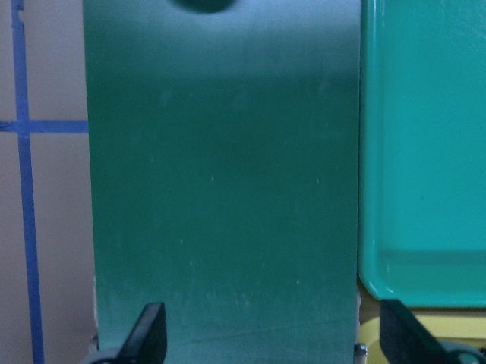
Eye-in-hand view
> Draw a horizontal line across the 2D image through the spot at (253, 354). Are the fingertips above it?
yes
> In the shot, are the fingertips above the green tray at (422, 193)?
no
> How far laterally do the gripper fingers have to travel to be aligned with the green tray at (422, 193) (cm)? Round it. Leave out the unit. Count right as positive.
12
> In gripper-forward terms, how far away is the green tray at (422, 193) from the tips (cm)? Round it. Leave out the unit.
10
